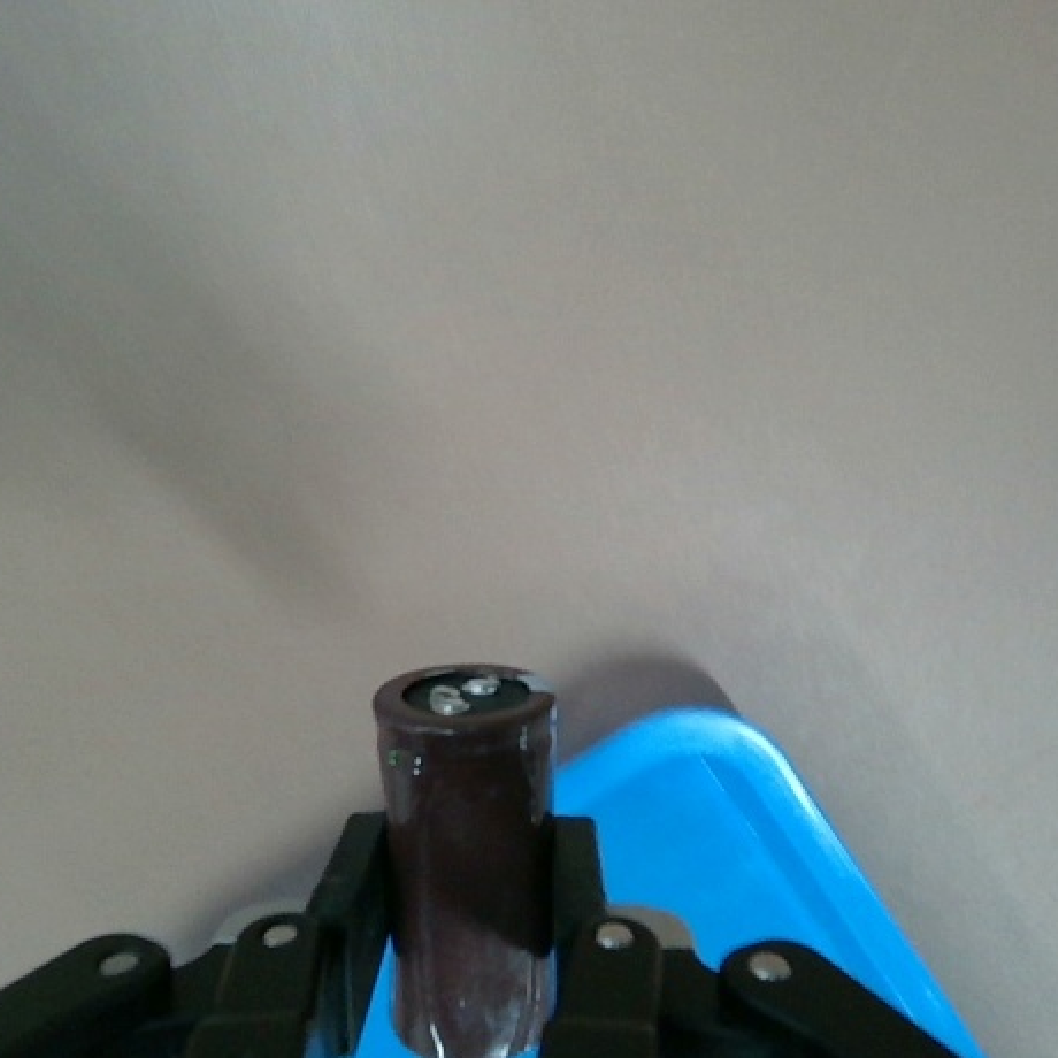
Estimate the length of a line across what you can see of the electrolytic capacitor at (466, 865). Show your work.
Physical size ≈ 2.7 cm
Edges: (389, 865), (553, 865)
Size in the image = 553 − 389 = 164 px
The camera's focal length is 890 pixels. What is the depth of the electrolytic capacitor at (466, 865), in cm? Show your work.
Distance from the camera = focal length × physical size ÷ size in the image = 890 × 2.7 ÷ 164 = 14.7 cm
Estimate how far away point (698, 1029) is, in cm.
10.7
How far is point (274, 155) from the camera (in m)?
0.262
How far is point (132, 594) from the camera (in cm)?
29.2
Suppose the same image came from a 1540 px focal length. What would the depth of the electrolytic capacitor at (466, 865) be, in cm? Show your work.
Distance from the camera = focal length × physical size ÷ size in the image = 1540 × 2.7 ÷ 164 = 25.4 cm
